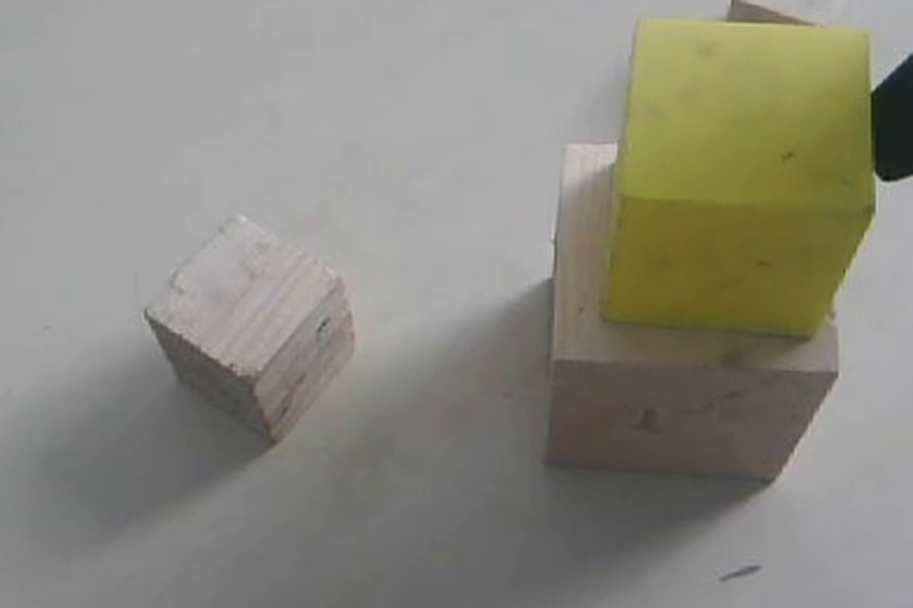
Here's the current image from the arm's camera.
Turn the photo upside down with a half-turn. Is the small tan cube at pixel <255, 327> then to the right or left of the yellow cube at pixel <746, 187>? right
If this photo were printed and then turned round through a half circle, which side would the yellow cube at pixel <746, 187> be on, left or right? left
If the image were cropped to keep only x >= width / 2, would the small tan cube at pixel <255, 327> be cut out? yes
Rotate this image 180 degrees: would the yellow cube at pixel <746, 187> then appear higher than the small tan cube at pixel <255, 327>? no
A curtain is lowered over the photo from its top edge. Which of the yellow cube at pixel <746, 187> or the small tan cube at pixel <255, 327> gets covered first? the yellow cube
